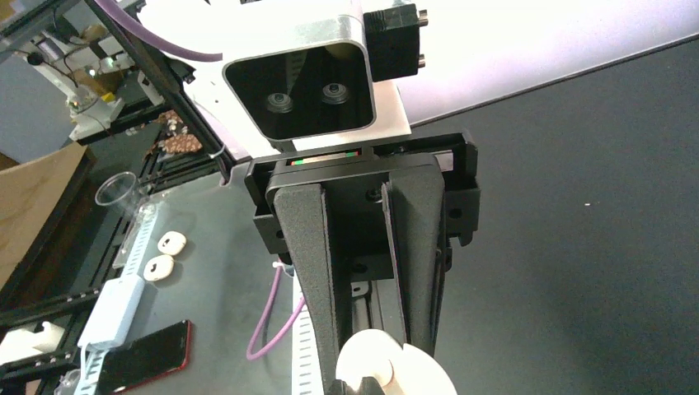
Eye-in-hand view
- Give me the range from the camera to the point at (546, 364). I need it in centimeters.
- 38.3 centimeters
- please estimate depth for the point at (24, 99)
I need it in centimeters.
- 282.7 centimeters
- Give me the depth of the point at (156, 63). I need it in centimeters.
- 61.2 centimeters
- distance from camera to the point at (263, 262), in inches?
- 23.8 inches
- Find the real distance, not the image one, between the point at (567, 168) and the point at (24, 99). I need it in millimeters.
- 3776 millimeters
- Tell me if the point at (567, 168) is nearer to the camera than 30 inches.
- Yes
